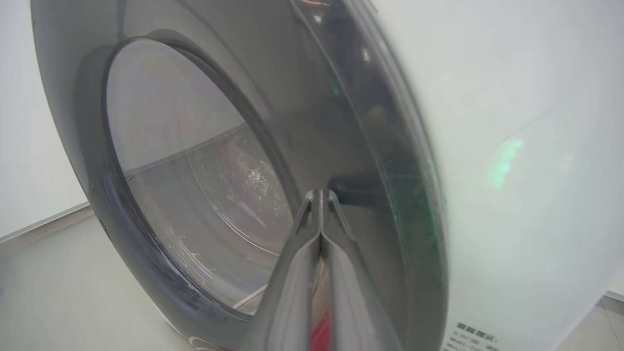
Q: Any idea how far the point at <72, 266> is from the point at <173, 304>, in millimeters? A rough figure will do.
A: 678 millimetres
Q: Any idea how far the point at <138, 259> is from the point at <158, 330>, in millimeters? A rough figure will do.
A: 342 millimetres
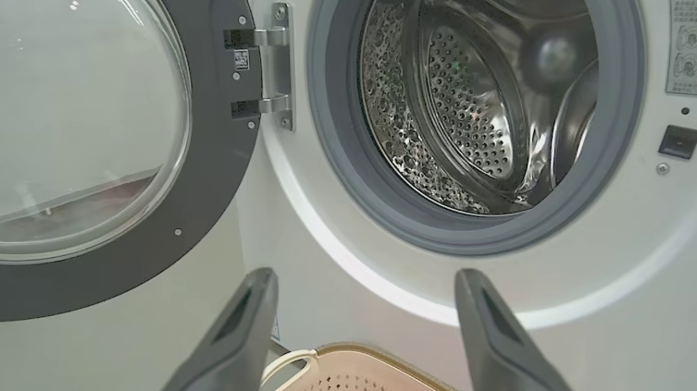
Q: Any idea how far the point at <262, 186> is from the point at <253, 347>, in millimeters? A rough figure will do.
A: 532 millimetres
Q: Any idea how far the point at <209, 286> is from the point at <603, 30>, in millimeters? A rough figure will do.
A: 801 millimetres
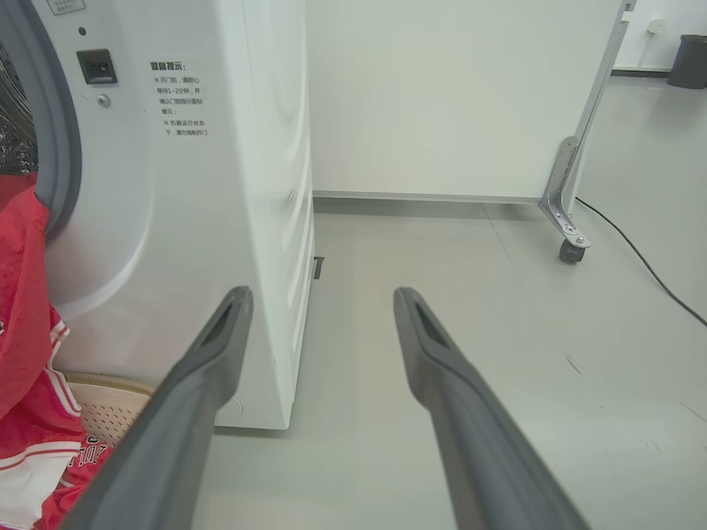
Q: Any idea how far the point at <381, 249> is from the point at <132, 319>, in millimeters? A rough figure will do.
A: 646 millimetres
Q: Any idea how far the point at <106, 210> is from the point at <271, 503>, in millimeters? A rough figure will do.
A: 388 millimetres
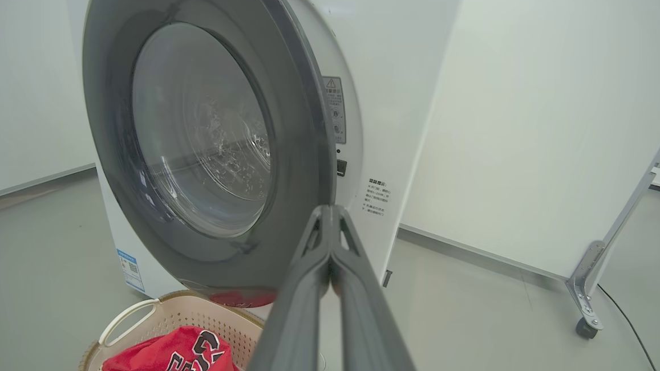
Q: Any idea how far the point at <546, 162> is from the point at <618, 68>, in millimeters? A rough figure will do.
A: 263 millimetres
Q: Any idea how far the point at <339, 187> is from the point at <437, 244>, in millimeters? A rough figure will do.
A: 871 millimetres
